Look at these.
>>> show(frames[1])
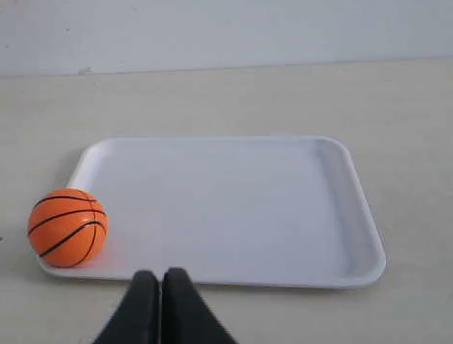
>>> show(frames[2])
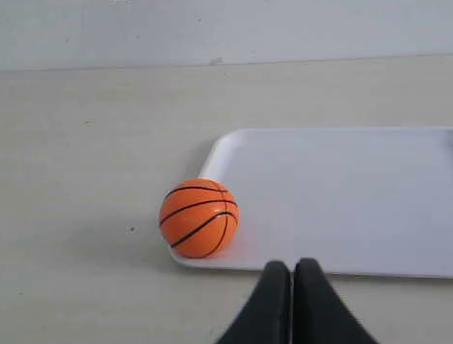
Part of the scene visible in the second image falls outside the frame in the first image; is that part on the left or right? Left
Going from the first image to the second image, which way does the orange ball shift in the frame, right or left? Right
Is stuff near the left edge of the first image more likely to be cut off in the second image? No
